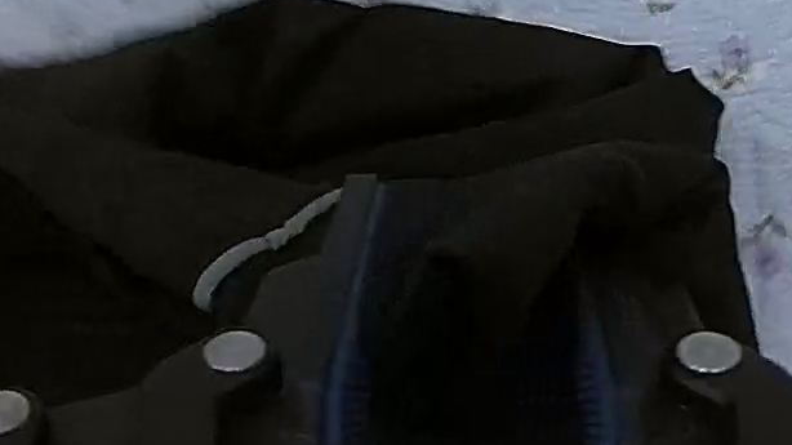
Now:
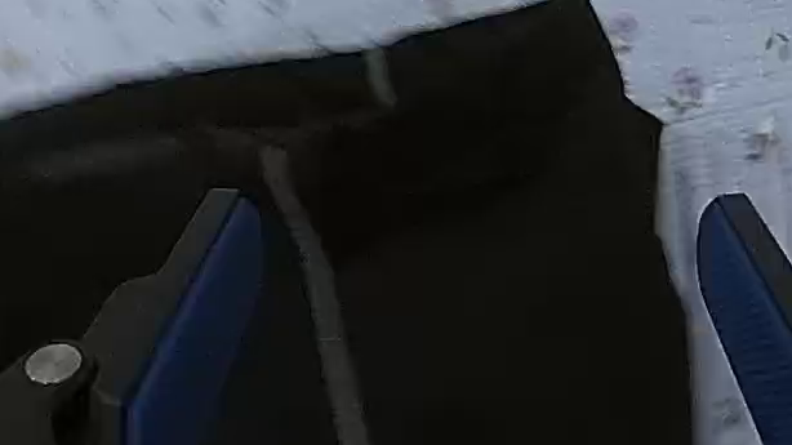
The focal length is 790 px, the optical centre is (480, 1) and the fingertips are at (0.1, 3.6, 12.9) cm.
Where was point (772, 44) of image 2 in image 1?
out of view
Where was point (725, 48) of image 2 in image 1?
[778, 20]
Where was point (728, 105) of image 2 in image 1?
[777, 83]
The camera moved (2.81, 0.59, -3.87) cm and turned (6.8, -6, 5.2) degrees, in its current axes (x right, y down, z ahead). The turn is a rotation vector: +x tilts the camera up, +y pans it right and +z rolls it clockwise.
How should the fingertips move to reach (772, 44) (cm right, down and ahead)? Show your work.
Same point in image 1: out of view, so can't triangulate
Depth ≈ 22.3 cm
Right of the camera ≈ 8.7 cm
Down from the camera ≈ 1.3 cm
Offset = (right, down, depth) - fingertips = (8.7, 1.3, 22.3) - (0.1, 3.6, 12.9) = (8.6, -2.3, 9.4) cm
Between the fingers? no
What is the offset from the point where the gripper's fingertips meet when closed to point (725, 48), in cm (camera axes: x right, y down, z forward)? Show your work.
Same point in image 1: (778, 20)
Lens distortion: small
With the camera's turn undone = (778, 20) rotated by (-6.8, 6, -5.2) degrees = (885, 85)
Disparity in x = 885 - 725 = 160 px
Pixels from centre = 885 - 480 = 405 px
Depth = (focal length · move right - pixels from centre · move ahead) / disparity = (790 · 2.81 - 405 · (-3.87)) / 160 = (2219.9 - (-1567.35)) / 160 = 3787.25 / 160 = 23.7 cm
Right of the camera ≈ 7.6 cm
Down from the camera ≈ 1.5 cm
Offset = (right, down, depth) - fingertips = (7.6, 1.5, 23.7) - (0.1, 3.6, 12.9) = (7.5, -2.1, 10.8) cm
Between the fingers? no
